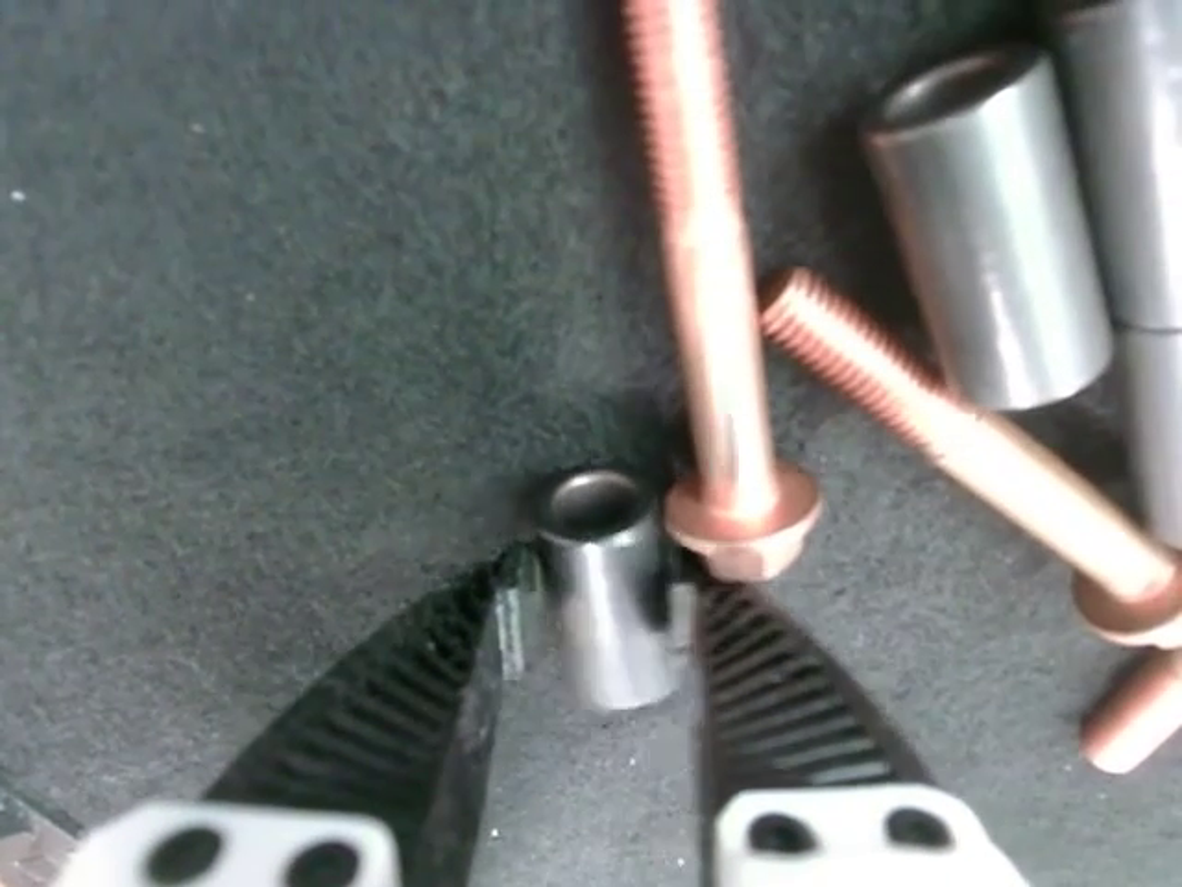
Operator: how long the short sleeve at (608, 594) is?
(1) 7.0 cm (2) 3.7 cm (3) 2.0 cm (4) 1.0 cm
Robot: 2
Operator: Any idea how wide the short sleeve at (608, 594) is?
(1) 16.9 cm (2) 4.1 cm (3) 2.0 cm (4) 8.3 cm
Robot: 3
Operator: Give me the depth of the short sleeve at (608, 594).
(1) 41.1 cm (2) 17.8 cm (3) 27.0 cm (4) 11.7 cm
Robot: 4
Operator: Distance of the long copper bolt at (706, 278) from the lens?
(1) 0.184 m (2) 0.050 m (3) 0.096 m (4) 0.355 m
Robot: 3
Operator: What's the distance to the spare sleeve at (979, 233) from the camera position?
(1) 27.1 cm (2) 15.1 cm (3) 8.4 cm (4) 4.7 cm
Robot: 3
